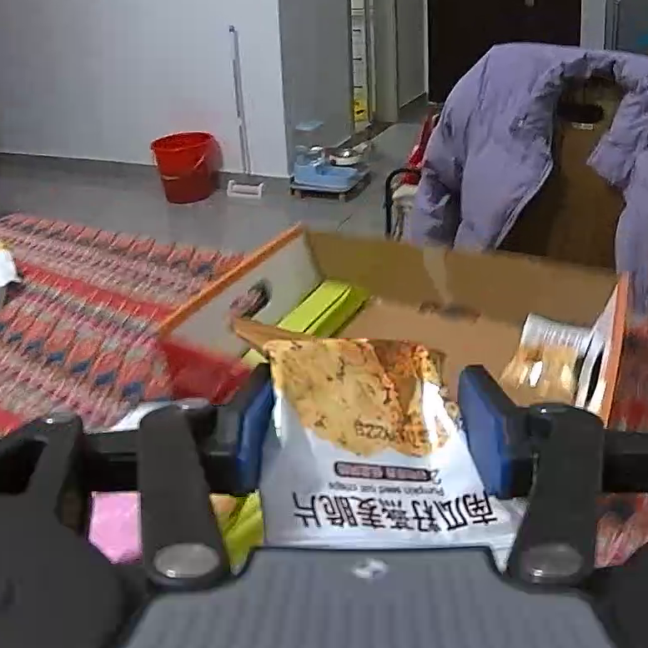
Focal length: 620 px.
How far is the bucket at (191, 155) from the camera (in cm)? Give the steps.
Actual size: about 31.7 cm
Opposite edges: (159, 174), (219, 157)
Size in the image = sqrt((219 - 159)^2 + (174 - 157)^2) = 62 px
Distance = focal length * actual size / size in the image = 620 * 31.7 / 62 = 317.0 cm
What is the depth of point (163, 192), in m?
3.164
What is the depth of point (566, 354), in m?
0.508
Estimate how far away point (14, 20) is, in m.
3.301
